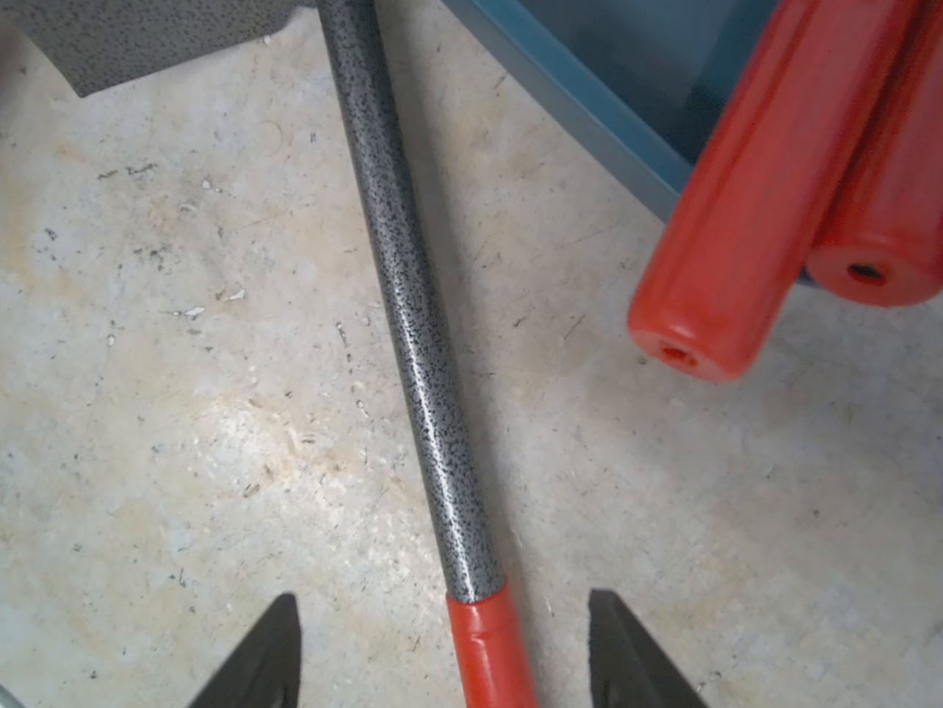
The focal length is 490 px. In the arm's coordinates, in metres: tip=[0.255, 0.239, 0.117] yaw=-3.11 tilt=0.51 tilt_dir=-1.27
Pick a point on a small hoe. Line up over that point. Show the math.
Small hoe: pixel (408, 309)
Going straight down, the gripper lands at: (490, 464)
Gap right in the picture ≈ -0.027 m
Gap up in the picture ≈ 0.056 m
Picture right, in the arm's axes = (cos(yaw), sin(yaw)) = (cos(-3.11), sin(-3.11)) = (-1.000, -0.032)
Picture up, in the arm's axes = (-sin(yaw), cos(yaw)) = (0.032, -1.000)
Move = gap right * picture right + gap up * picture up = -0.027 * (-1.000, -0.032) + 0.056 * (0.032, -1.000) = (0.029, -0.055) m
New position = tip + move = (0.255, 0.239) + (0.029, -0.055) = (0.284, 0.184) m
Length of the move = sqrt(0.029^2 + (-0.055)^2) = 0.062 m
Lined up to begin with (within 0.02 m)? 0.062 >= 0.02, so no
